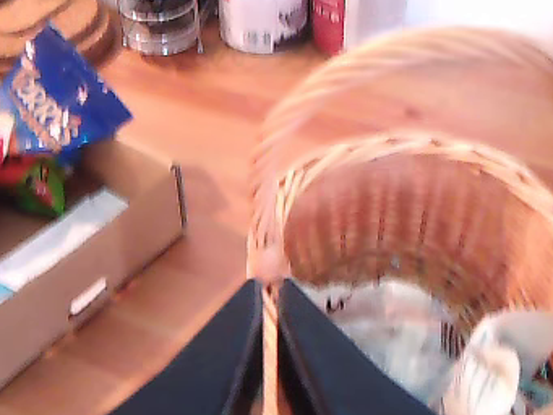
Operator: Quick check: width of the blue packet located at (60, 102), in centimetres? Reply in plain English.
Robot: To fit around the blue packet located at (60, 102), the fingers should spread 8 centimetres.
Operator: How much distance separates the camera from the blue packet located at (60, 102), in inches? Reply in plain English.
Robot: The blue packet located at (60, 102) lies at roughly 21 inches from the camera.
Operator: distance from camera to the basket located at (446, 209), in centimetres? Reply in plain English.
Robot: The depth of the basket located at (446, 209) is 46 centimetres.
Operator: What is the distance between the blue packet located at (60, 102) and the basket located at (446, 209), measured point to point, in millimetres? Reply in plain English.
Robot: In the real scene, the blue packet located at (60, 102) and the basket located at (446, 209) are separated by 283 millimetres, point to point.
